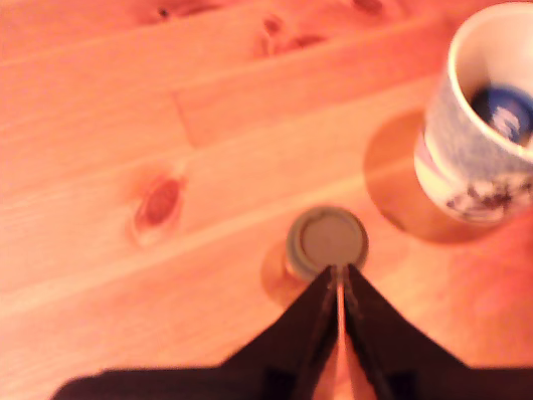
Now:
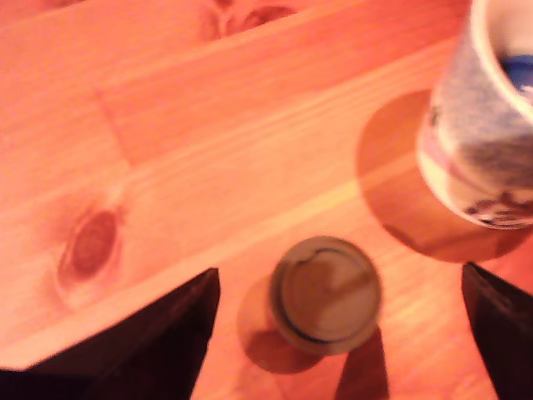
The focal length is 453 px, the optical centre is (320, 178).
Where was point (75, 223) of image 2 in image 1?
[150, 186]
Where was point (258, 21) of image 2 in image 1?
[298, 46]
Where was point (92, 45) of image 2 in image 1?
[170, 56]
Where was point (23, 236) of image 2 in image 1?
[112, 191]
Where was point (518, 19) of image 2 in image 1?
[495, 58]
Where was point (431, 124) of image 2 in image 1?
[422, 133]
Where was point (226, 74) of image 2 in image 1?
[270, 85]
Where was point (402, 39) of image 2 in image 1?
[412, 67]
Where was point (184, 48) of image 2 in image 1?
[239, 63]
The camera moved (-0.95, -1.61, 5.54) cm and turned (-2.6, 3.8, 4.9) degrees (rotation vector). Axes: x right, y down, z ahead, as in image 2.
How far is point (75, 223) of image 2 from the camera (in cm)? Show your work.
Same point in image 1: (150, 186)
Lens distortion: small
With the camera's turn undone = (150, 186) rotated by (2.6, -3.8, -4.9) degrees = (115, 182)
Parallax in y = 182 − 223 = -41 px
Pixels from centre = 182 − 178 = 4 px
Depth = (focal length × move down − pixels from centre × move ahead) ÷ parallax = (453 × (-1.61) − 4 × 5.54) ÷ (-41) = (-729.33 − 22.16) ÷ (-41) = -751.49 ÷ (-41) = 18.3 cm
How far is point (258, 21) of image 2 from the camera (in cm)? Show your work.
Same point in image 1: (298, 46)
Lens distortion: small
With the camera's turn undone = (298, 46) rotated by (2.6, -3.8, -4.9) degrees = (255, 26)
Parallax in y = 26 − 21 = 5 px, too small to triangulate
Depth by eye ≈ 22.9 cm
